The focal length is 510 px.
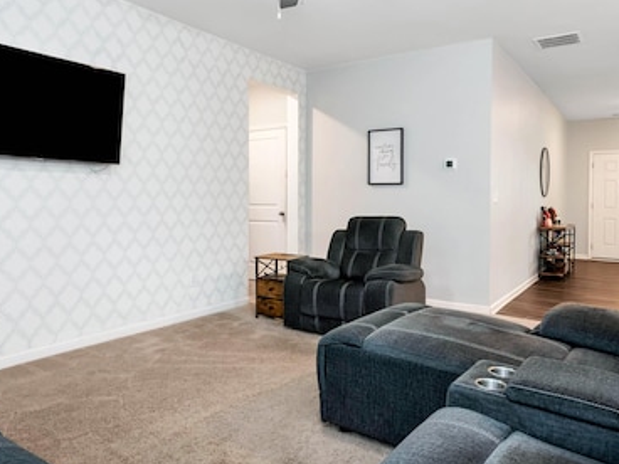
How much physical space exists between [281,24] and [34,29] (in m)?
1.98

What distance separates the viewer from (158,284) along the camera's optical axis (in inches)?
170

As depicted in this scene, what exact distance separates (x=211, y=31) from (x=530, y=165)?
4.45 m

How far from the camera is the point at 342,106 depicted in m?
5.74

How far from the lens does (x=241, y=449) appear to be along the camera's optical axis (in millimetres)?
2326

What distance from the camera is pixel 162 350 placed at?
3.72 m

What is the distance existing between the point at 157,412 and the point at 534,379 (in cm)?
190

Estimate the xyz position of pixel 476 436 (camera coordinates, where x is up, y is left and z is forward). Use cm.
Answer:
(-58, -48, 152)

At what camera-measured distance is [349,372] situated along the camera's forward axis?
2.43 metres

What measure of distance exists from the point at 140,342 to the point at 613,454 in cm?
326

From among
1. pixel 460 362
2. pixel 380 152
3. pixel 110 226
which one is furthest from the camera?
pixel 380 152

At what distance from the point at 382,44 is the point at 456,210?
1819 millimetres

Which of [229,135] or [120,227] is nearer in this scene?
[120,227]

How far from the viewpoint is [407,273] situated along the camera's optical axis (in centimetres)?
410

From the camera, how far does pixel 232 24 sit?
4.32 meters

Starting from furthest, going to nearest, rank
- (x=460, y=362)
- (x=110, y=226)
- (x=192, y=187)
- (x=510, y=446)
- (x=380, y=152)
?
(x=380, y=152)
(x=192, y=187)
(x=110, y=226)
(x=460, y=362)
(x=510, y=446)

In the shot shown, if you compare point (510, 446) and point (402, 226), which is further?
point (402, 226)

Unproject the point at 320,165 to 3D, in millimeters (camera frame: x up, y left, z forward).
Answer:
(799, -124, 5944)

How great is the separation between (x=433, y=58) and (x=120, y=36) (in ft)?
9.94

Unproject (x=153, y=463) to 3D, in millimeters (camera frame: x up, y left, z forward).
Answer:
(-967, 659, 2202)

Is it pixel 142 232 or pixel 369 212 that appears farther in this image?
pixel 369 212

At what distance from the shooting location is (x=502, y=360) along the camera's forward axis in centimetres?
214

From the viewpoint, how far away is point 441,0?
150 inches
